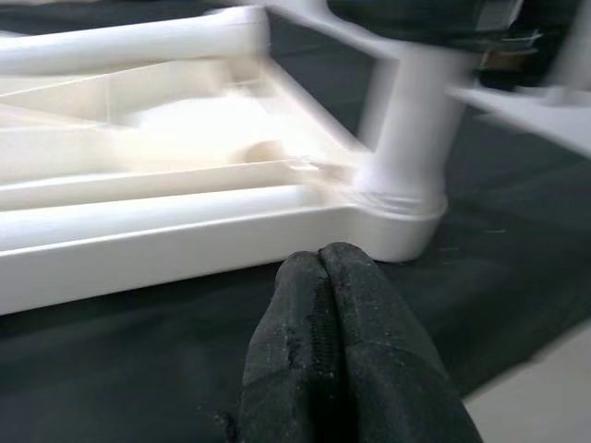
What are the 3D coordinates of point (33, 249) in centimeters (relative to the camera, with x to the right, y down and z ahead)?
(-11.2, 1.1, 15.6)

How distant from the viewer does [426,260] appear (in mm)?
226

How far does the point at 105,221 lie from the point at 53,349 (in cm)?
6.0

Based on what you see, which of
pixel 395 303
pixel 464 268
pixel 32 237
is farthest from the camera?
pixel 464 268

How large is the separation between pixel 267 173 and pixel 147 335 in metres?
0.102

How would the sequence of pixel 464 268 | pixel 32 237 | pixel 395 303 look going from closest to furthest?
pixel 395 303 < pixel 32 237 < pixel 464 268

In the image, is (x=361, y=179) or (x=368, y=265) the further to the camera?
(x=361, y=179)

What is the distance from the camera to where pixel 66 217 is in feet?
0.550

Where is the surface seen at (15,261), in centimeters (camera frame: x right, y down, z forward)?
(-11.9, 1.6, 15.5)

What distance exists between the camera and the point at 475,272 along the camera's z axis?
0.223 metres

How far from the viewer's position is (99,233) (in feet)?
0.550

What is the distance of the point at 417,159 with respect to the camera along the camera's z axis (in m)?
0.200

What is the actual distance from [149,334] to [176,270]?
1.26 inches

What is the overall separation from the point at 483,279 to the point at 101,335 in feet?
0.677

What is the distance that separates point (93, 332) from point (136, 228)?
0.052 meters

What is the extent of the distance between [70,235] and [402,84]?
0.170 metres

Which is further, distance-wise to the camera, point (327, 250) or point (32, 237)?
point (32, 237)

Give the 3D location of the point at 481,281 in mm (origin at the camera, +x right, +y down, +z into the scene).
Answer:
(106, 35, 219)

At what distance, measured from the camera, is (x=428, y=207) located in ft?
0.698

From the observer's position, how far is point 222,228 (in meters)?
0.180

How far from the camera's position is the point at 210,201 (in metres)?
0.187

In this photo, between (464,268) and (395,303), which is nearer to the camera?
(395,303)

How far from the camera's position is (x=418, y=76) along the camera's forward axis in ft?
0.585
